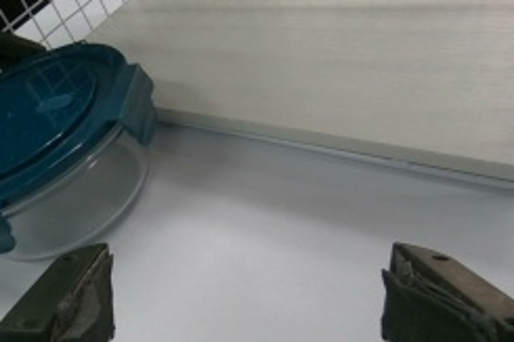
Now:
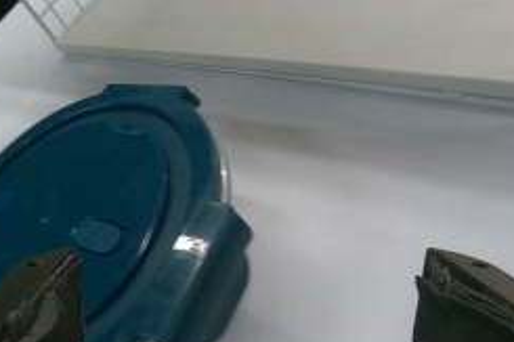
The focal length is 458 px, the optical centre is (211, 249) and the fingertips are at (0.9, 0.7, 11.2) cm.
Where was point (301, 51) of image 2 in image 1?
[269, 114]
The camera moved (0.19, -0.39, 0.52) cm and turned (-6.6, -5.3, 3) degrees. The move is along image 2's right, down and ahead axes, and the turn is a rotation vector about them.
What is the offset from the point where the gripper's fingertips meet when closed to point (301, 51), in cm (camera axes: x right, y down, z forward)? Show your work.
Match in image 1: (269, 114)
Lens distortion: small
Corrected for the turn = (269, 114) rotated by (6.6, 5.3, -3) degrees = (307, 47)
Shift in x = 307 − 301 = 6 px, too small to triangulate
Estimated depth ≈ 25.6 cm
Right of the camera = (x − centre x) × depth ÷ focal length = (301 − 211) × 25.6 ÷ 458 = 5.0 cm
Down from the camera = (y − centre y) × depth ÷ focal length = (51 − 249) × 25.6 ÷ 458 = -11.1 cm
Offset = (right, down, depth) − fingertips = (5.0, -11.1, 25.6) − (0.9, 0.7, 11.2) = (4.1, -11.8, 14.4) cm
Is that point where the fingertips would close? no
